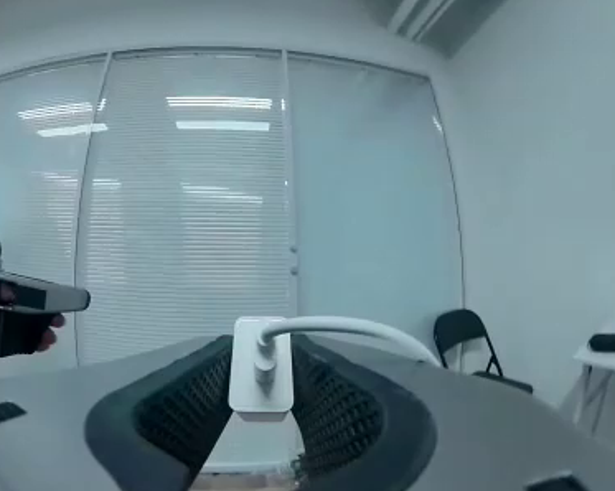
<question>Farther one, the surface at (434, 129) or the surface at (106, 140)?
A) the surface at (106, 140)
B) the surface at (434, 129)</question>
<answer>B</answer>
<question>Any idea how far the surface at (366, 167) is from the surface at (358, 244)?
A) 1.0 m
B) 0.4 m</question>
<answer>B</answer>
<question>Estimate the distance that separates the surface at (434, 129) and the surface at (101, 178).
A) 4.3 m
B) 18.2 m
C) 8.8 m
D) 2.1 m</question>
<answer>D</answer>
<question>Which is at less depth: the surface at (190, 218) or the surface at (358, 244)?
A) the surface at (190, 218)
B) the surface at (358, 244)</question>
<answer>A</answer>
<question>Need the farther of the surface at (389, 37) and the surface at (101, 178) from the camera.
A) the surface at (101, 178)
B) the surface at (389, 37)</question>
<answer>B</answer>
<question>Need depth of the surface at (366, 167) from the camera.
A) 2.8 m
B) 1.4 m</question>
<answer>B</answer>
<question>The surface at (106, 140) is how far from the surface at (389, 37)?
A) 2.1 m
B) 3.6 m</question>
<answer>A</answer>
